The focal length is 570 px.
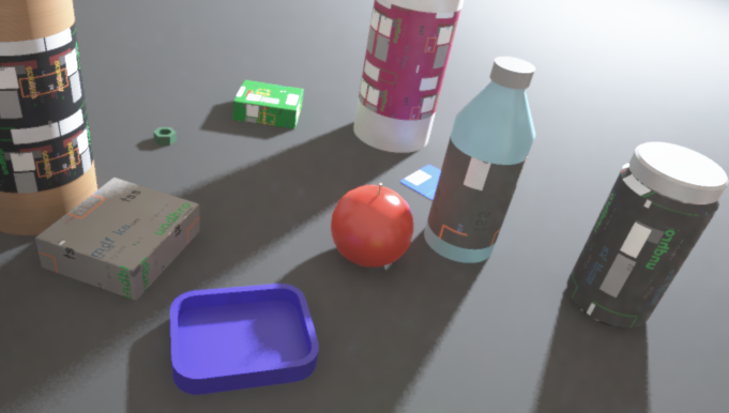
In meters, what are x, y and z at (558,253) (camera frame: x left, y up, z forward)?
(-0.176, -0.042, 0.527)

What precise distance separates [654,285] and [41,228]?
46.4cm

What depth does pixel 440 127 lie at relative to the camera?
700 millimetres

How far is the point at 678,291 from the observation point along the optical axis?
50.9cm

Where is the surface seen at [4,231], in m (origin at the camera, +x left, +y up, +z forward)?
(0.278, -0.019, 0.433)

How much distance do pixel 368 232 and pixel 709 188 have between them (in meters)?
0.229

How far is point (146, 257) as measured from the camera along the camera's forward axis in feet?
1.299

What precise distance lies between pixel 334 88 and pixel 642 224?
0.448 meters

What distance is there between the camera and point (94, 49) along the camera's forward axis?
73.2 centimetres

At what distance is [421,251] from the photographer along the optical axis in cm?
49.7

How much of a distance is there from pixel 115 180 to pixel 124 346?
0.155 m

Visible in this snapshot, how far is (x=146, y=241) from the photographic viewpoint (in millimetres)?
409

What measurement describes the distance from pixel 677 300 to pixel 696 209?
0.142 m

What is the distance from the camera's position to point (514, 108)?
1.397 ft

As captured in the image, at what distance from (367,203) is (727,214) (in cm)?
43.7

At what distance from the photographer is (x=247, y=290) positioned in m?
0.405

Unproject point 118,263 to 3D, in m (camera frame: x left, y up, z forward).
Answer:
(0.169, -0.039, 0.386)

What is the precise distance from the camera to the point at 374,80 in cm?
59.9

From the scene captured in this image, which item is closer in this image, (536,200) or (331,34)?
(536,200)
